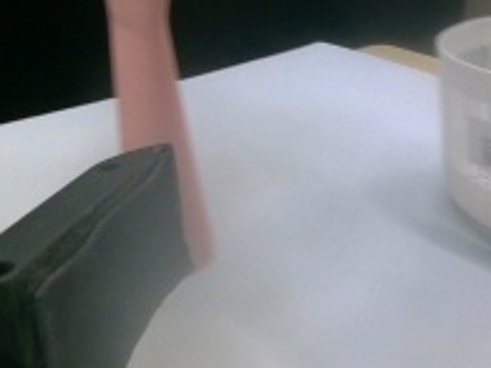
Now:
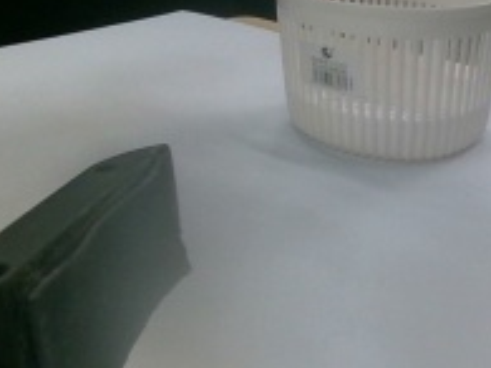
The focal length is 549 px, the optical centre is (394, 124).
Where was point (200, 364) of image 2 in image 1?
out of view
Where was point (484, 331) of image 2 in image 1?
out of view
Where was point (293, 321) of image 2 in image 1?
out of view
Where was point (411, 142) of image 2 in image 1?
out of view
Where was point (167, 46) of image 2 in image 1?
[310, 88]
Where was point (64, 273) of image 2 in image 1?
on the gripper
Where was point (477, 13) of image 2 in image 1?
out of view
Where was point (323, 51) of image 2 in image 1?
out of view
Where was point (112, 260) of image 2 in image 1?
on the gripper
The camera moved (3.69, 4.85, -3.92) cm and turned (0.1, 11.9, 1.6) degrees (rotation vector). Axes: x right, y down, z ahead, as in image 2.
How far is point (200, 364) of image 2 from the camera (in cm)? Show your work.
Same point in image 1: out of view, so can't triangulate
Estimated depth ~ 20.3 cm
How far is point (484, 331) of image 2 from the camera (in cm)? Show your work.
Same point in image 1: out of view, so can't triangulate
Estimated depth ~ 22.1 cm
